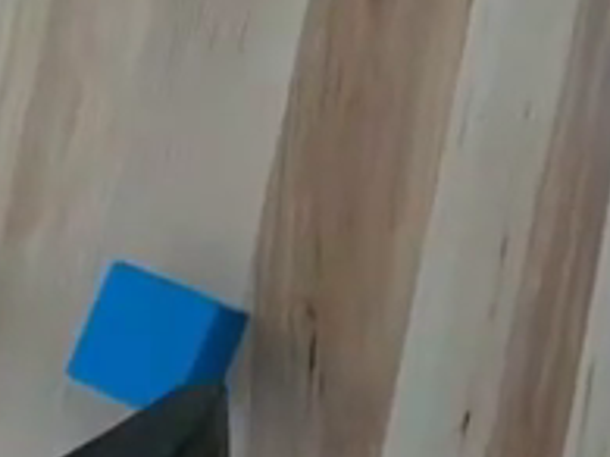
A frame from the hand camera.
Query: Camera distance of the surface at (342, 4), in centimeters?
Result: 27.9 centimeters
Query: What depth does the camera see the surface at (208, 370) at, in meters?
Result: 0.249 meters
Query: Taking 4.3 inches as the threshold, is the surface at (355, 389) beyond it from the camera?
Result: yes
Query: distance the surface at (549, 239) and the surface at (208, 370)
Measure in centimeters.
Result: 9.3 centimeters
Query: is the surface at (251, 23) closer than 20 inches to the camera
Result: yes
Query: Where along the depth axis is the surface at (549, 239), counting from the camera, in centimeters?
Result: 25.9 centimeters
